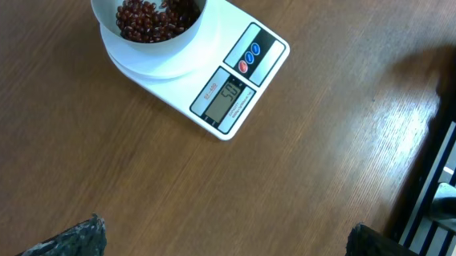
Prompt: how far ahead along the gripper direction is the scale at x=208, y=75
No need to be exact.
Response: 25 cm

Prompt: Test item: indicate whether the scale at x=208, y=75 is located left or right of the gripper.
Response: left

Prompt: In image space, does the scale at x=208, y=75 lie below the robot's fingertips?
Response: no

